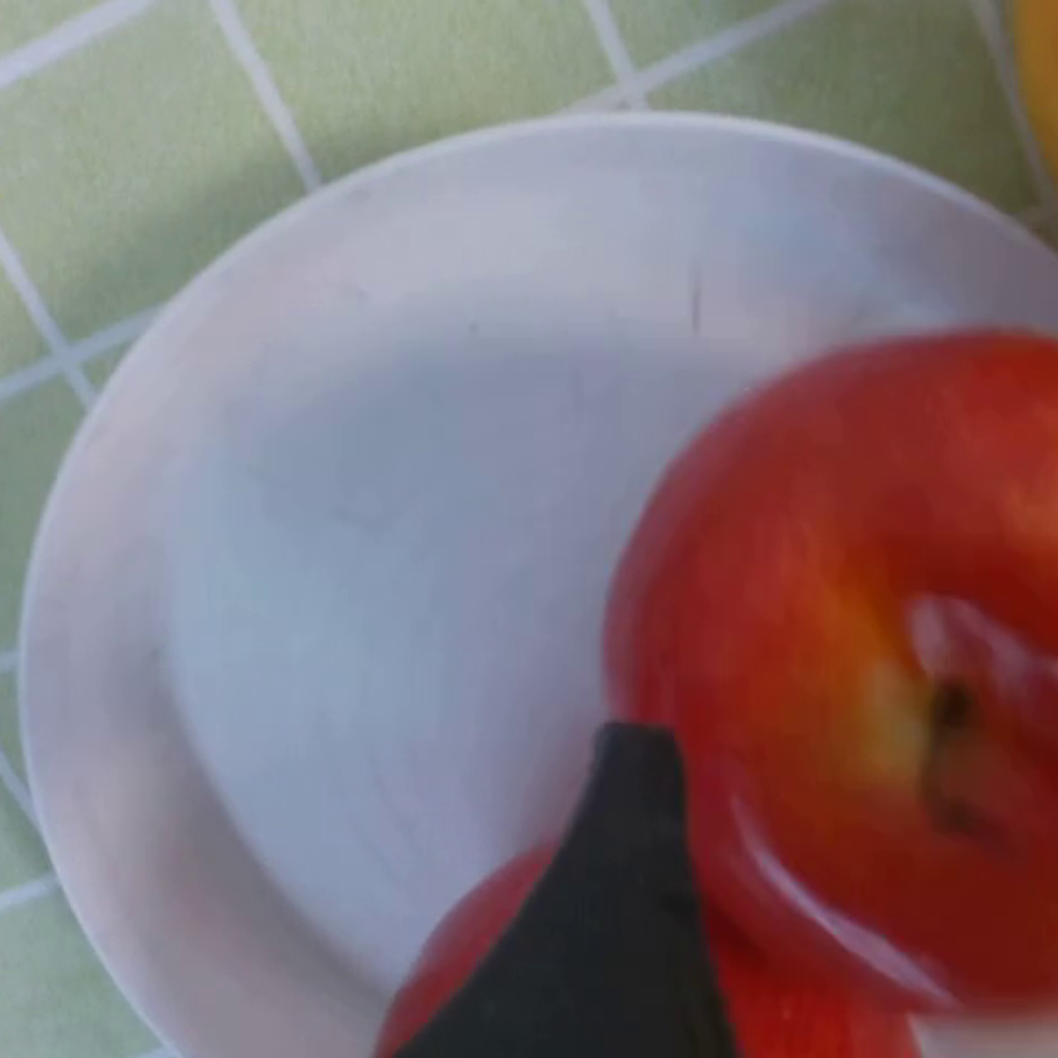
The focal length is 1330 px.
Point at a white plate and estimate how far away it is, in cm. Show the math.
Pixel: (371, 554)
Opposite edges: (51, 854), (894, 161)
Size in pixels = sqrt((894 - 51)**2 + (854 - 161)**2) = 1091 px
True size ~ 16.6 cm
Depth = focal length * true size / size in pixels = 1330 * 16.6 / 1091 = 20.2 cm
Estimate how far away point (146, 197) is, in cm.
20.6
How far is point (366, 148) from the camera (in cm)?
20.0
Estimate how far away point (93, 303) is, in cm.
21.1
